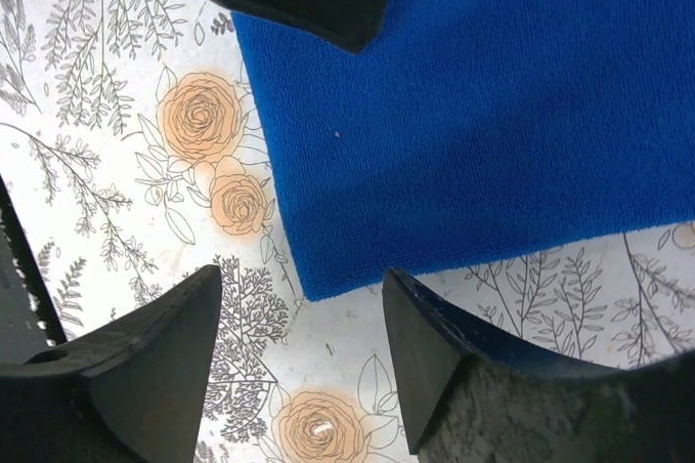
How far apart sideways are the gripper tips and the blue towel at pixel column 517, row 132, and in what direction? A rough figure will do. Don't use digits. Right: seven centimetres
